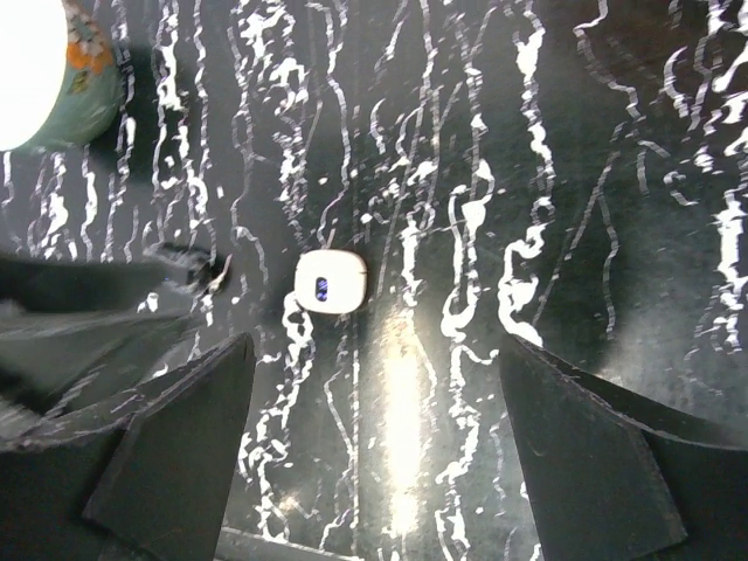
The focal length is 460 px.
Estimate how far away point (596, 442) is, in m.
0.083
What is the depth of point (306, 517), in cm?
35.8
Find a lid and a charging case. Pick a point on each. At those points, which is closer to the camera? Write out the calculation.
Lid: pixel (32, 23), depth ≈ 38.5 cm
Charging case: pixel (331, 275), depth ≈ 32.6 cm
Compare the depths: 32.6 < 38.5
Closer: charging case
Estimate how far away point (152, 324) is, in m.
0.222
